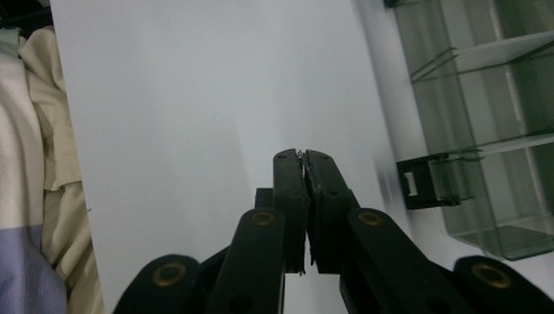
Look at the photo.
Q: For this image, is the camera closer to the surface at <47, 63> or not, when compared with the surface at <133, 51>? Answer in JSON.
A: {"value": false}
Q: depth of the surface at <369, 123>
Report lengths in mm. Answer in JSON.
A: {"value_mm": 171}
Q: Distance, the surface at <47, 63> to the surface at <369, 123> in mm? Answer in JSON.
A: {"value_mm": 263}
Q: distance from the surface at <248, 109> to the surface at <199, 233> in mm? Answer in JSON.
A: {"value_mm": 78}
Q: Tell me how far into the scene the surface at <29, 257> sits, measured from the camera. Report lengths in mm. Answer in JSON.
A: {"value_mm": 195}
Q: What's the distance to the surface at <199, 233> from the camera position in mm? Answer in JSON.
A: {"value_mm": 165}
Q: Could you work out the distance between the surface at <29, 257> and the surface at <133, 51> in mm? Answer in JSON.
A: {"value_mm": 160}
